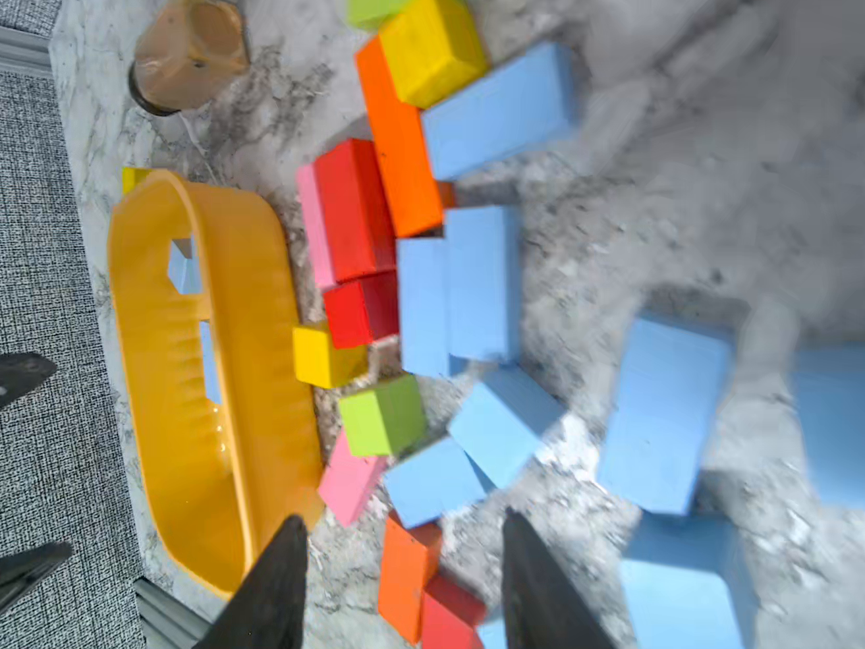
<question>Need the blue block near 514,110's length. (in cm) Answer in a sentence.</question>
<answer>Tip to tip, the blue block near 514,110 measures about 6.3 cm.</answer>
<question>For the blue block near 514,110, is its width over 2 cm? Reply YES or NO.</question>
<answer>YES</answer>
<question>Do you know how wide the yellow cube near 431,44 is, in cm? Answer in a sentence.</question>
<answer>In reality, the yellow cube near 431,44 is 3.9 cm wide.</answer>
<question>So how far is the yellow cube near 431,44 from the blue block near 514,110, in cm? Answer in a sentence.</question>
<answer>The actual distance between the yellow cube near 431,44 and the blue block near 514,110 is close to 4.1 cm.</answer>
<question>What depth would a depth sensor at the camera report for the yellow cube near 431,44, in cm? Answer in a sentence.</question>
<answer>The camera's distance to the yellow cube near 431,44 comes out to 17.3 cm.</answer>
